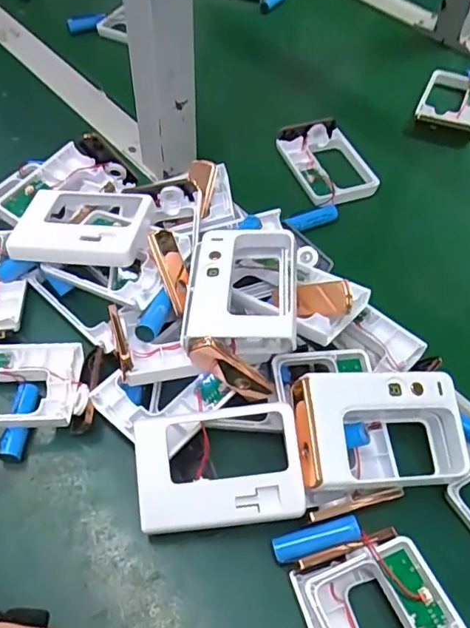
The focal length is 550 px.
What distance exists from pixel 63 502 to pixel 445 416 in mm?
238

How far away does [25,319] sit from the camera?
41.8cm

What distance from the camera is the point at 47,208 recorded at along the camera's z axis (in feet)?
1.349

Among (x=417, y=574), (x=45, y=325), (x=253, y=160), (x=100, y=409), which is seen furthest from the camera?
(x=253, y=160)

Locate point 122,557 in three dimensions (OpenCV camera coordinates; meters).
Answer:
(-0.065, 0.140, 0.314)

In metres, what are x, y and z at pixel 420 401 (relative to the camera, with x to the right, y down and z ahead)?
(0.111, 0.052, 0.327)

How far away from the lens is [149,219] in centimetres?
42.1

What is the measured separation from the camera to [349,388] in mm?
319

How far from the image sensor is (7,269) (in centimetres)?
41.2

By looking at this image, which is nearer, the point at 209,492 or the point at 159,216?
the point at 209,492

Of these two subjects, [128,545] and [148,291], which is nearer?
[128,545]

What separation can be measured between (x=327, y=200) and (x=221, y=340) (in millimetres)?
225

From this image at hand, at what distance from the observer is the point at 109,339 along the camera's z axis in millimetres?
394

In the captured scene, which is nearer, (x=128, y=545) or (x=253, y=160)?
(x=128, y=545)

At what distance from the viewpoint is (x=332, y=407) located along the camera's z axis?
312 mm

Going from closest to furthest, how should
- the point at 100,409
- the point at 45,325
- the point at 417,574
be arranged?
the point at 417,574
the point at 100,409
the point at 45,325

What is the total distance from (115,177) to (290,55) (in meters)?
0.723

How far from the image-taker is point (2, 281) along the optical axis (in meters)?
0.418

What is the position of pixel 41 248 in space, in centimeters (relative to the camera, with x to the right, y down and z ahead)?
(-13.4, -4.5, 37.9)

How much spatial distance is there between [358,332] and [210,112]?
88.0 centimetres

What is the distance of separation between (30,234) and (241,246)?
15.4cm

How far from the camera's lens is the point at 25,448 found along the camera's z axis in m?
0.344

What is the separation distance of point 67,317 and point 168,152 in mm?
187
